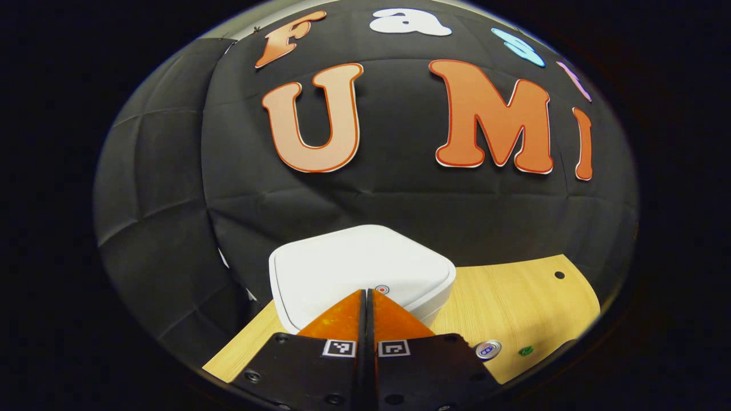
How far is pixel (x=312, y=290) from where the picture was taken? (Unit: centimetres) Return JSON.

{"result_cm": 16.2}

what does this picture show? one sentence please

it's a fisheye view from a gripper facing a white rounded object on a wooden table, with colorful letters on a dark backdrop behind it.

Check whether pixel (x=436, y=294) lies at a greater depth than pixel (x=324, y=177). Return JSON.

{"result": false}

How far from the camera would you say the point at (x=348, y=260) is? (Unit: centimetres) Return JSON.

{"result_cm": 22.1}

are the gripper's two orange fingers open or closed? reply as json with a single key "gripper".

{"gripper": "closed"}

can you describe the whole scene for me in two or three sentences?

a gripper with orange fingers is in front of a white box-like object with rounded corners, sitting on a light wooden table. behind it hangs a dark cloth backdrop with big colorful letters on it, some reading "fast" and a row below reading "umi". the view is round and curved like a fisheye lens, with black around the edges.

